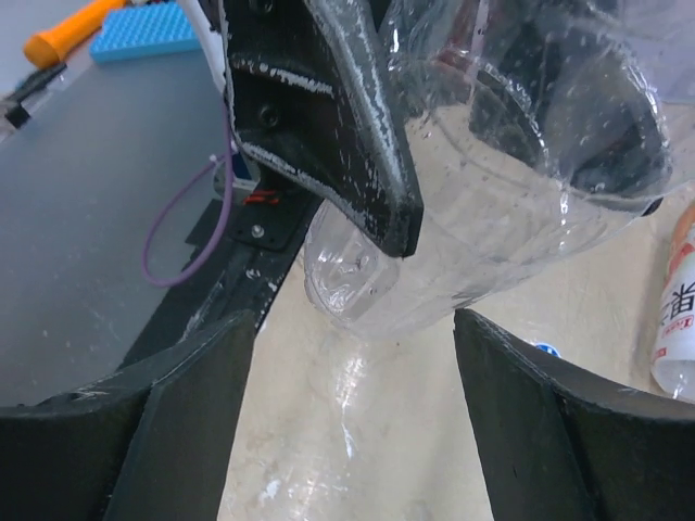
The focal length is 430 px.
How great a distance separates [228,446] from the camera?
122 mm

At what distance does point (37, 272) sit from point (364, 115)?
1.761 feet

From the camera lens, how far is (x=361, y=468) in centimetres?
33.4

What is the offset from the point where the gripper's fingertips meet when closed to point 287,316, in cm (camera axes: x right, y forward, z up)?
(-6.5, 26.5, -3.0)

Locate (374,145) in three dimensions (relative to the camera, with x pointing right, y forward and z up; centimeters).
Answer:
(0.3, 7.8, 2.2)

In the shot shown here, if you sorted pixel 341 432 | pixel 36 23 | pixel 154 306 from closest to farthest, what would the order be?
pixel 341 432 → pixel 154 306 → pixel 36 23

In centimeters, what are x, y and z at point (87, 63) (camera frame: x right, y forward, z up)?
(-45.6, 71.6, 34.6)

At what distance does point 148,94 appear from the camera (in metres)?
0.640

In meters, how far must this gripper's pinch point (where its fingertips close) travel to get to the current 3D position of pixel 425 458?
0.232

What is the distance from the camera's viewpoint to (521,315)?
0.385 meters

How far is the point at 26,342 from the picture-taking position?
0.427m

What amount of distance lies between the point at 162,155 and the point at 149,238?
13.8 cm

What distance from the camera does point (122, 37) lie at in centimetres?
70.9

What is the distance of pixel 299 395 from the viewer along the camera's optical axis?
0.372 metres

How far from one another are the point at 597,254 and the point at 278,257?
317mm

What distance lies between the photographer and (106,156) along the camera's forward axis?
22.50 inches

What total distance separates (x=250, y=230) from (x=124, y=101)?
36.1 centimetres

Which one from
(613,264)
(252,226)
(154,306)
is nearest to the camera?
(613,264)

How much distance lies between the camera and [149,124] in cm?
59.8

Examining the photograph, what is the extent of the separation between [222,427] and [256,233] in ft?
1.182

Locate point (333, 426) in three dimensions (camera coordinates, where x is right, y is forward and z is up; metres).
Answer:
(-0.018, 0.354, -0.132)

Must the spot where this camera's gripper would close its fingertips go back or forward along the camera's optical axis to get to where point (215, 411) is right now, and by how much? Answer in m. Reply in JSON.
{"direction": "back", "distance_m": 0.039}

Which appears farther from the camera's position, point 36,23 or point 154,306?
point 36,23

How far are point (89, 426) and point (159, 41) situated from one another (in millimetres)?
789

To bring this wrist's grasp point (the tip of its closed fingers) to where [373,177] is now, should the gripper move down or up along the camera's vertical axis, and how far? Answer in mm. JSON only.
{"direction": "up", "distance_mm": 35}

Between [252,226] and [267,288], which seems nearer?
[267,288]
